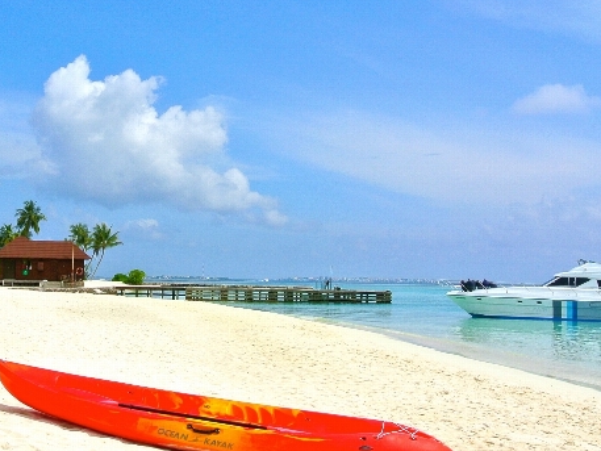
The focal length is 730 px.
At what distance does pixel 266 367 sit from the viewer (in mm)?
13433

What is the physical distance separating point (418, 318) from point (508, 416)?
31.9m

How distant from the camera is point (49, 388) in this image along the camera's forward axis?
711cm

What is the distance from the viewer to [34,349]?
11623mm

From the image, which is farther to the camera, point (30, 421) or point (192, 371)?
point (192, 371)

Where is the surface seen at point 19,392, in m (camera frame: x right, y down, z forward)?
(-2.93, 1.75, 7.14)

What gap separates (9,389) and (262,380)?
5.21 m

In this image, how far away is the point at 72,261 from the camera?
4760 centimetres

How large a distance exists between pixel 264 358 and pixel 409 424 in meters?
5.86

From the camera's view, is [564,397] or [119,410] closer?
[119,410]

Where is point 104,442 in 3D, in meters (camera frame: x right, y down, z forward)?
(-1.80, 2.01, 6.42)

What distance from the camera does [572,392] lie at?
47.0 ft

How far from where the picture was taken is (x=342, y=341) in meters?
19.4

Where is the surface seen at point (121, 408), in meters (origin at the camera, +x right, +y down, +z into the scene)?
(-1.72, 1.78, 6.77)

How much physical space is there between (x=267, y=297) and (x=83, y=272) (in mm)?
15245

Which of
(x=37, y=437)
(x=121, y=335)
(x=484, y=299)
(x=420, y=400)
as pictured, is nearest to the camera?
(x=37, y=437)

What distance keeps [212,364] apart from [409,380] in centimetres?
346

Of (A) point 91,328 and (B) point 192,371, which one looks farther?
(A) point 91,328

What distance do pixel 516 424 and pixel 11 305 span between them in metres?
16.2

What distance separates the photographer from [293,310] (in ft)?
155

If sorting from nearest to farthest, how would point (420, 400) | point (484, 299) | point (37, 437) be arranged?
point (37, 437) → point (420, 400) → point (484, 299)

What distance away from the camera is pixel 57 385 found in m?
7.20

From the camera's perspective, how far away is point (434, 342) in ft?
84.7
